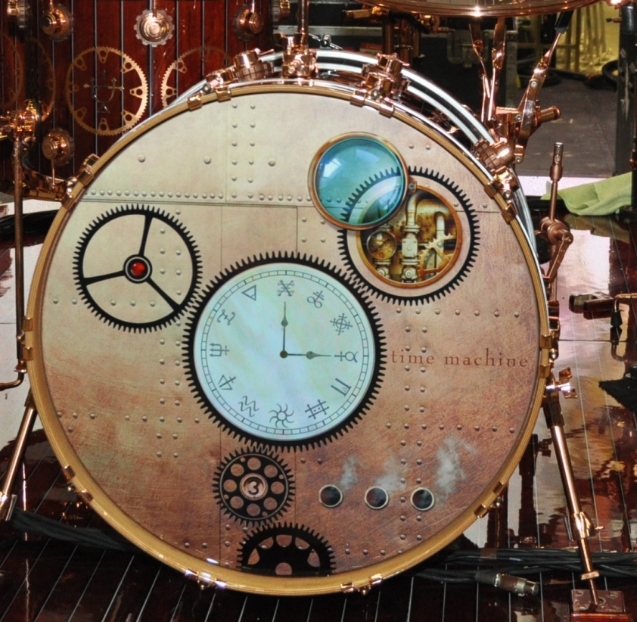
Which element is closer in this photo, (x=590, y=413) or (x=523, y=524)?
(x=523, y=524)

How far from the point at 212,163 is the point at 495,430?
75 cm

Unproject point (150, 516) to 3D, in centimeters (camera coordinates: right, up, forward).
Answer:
(-34, -41, 249)

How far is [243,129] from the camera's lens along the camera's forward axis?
2322 mm

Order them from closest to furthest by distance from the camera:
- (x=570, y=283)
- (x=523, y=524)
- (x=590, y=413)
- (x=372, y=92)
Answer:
(x=372, y=92) → (x=523, y=524) → (x=590, y=413) → (x=570, y=283)

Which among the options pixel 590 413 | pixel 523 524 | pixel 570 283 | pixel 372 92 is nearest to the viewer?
pixel 372 92

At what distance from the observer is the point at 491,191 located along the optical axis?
2.28 m

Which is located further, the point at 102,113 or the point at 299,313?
the point at 102,113

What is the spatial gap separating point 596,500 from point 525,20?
6.03 metres

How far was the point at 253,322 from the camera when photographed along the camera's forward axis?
2.41 m

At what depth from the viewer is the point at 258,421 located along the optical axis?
8.00 ft

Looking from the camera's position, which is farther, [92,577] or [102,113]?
[102,113]

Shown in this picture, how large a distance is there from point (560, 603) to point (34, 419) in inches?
45.7

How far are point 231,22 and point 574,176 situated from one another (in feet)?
12.3

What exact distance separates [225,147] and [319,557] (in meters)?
0.83

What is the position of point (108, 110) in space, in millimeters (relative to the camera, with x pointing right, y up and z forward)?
(-535, 512, 3149)

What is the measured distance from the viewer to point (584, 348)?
13.1 feet

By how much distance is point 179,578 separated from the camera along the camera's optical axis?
267 cm

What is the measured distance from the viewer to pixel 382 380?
7.88ft

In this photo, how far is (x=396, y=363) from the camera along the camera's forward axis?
7.84 feet

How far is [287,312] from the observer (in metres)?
2.40

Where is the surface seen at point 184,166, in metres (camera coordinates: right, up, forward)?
(-0.26, 0.27, 2.36)

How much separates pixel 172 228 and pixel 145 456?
463mm
